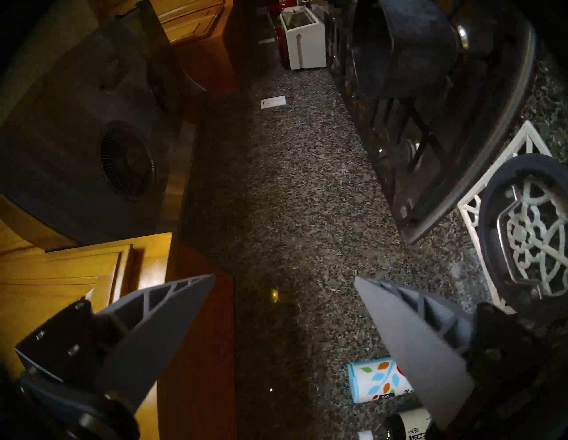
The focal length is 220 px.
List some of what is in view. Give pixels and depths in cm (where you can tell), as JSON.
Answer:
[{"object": "pot", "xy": [408, 46], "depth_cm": 19.6}, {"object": "lid", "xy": [488, 215]}]

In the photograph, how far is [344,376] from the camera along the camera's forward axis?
42.4 cm

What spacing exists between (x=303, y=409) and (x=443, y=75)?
0.631 metres

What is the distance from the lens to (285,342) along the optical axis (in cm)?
47.5

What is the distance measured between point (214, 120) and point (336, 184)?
2.064ft

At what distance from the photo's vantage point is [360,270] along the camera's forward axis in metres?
0.530

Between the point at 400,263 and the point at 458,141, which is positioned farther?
the point at 400,263

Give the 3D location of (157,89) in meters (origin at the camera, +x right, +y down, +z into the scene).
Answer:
(-0.434, -0.457, 0.667)

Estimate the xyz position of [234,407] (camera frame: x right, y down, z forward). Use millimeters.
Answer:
(-106, 406, 410)

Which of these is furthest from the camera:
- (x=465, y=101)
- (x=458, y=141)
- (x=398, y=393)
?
(x=398, y=393)

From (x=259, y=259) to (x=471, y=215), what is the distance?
18.42 inches

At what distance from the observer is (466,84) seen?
0.702 ft

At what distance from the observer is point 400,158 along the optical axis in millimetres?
441

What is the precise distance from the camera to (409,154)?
400 millimetres

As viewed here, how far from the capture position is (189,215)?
2.243ft

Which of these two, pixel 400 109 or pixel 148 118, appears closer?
pixel 400 109

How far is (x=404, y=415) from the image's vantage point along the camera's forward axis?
0.303m

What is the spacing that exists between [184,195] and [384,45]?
2.100ft
